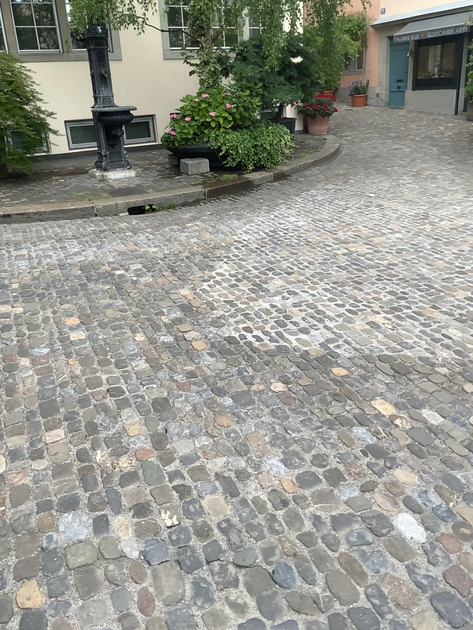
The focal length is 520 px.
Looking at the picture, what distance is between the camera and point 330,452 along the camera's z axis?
7.54ft

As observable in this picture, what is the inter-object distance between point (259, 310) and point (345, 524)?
1.96 metres

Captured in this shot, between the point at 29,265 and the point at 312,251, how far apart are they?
2602 millimetres

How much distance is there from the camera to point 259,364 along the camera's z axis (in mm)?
3021

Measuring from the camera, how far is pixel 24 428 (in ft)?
8.14

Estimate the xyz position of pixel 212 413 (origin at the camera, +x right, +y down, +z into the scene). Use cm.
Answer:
(-12, 52, 259)

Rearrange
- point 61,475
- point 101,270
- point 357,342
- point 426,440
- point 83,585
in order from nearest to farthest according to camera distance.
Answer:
point 83,585
point 61,475
point 426,440
point 357,342
point 101,270

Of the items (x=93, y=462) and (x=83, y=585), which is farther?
(x=93, y=462)

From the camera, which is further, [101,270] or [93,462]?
[101,270]

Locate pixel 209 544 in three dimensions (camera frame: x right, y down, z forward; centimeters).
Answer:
(-9, 84, 186)

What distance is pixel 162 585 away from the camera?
1.70 meters

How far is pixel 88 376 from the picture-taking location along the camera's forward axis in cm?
292

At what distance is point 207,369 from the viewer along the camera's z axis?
2979 millimetres

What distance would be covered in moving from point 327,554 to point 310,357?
140cm

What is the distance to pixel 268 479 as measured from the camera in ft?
7.05

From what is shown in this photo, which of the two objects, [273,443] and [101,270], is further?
[101,270]

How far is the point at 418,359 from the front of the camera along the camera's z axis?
3029 millimetres

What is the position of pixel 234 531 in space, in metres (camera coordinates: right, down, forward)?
(-0.01, 0.81, 1.91)

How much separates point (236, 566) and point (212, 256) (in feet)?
11.0

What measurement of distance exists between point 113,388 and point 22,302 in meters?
1.55

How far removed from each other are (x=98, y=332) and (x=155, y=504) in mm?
1639

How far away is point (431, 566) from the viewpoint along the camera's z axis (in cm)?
176

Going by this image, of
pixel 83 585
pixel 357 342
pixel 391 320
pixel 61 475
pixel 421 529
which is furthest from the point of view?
pixel 391 320
